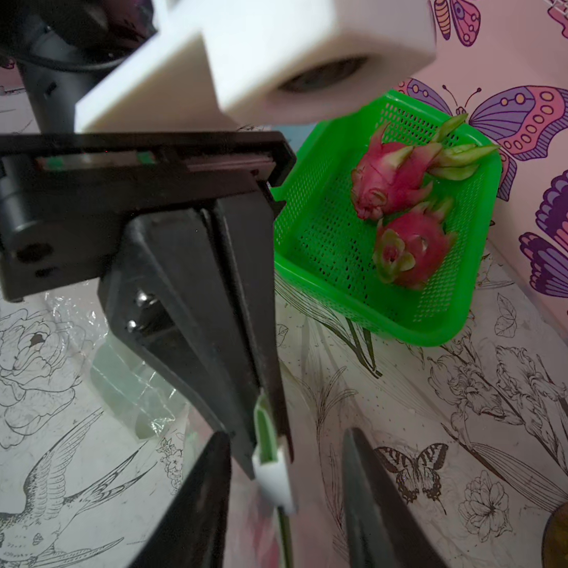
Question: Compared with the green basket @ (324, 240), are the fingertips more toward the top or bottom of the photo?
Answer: Bottom.

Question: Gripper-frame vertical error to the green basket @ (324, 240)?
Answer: Down 13.1 centimeters.

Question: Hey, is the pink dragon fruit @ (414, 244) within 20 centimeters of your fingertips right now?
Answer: No.

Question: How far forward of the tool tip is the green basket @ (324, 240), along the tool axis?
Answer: Roughly 41.8 centimeters.

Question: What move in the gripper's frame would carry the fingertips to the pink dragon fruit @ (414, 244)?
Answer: Right 15.4 centimeters / down 9.5 centimeters / forward 32.8 centimeters.

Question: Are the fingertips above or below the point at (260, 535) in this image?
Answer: Above.

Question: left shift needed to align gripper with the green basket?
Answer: No.

